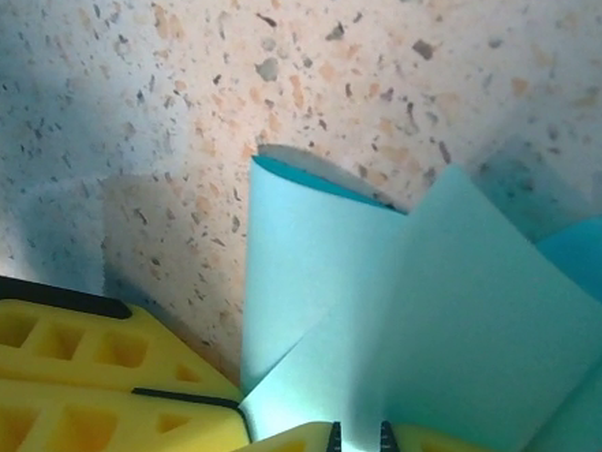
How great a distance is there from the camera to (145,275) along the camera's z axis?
0.130 m

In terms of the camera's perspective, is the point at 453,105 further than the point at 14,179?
No

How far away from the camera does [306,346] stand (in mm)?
95

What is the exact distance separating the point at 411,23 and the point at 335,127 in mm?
19

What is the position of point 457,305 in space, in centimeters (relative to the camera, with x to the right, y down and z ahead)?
(2.2, 1.1, 7.3)

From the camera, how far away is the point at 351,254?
0.083 m

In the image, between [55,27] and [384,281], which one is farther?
[55,27]

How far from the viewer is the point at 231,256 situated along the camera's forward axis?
107 mm

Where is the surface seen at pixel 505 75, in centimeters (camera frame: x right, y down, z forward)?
(2.4, -1.8, 6.2)

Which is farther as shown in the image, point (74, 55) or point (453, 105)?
point (74, 55)

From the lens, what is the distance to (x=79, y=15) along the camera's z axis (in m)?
0.114

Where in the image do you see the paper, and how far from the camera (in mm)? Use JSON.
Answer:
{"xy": [462, 312], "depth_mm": 72}

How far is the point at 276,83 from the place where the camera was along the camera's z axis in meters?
0.086

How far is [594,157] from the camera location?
0.058m

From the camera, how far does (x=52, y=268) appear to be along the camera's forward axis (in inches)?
6.44

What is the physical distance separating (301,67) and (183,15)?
2.7 cm

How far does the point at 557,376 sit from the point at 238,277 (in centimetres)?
6.3
